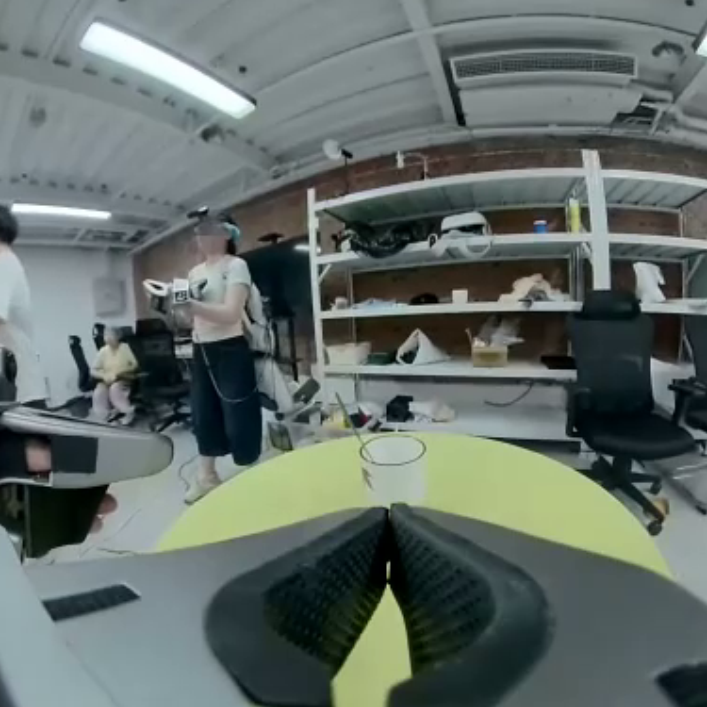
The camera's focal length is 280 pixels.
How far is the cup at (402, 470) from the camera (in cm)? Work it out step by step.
Real span: about 7.6 cm
Opposite edges: (361, 470), (425, 470)
Apparent span = 425 - 361 = 64 px
Depth = focal length * real span / apparent span = 280 * 7.6 / 64 = 33.2 cm
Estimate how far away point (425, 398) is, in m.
2.798
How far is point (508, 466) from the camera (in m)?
0.472
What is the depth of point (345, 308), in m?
2.342
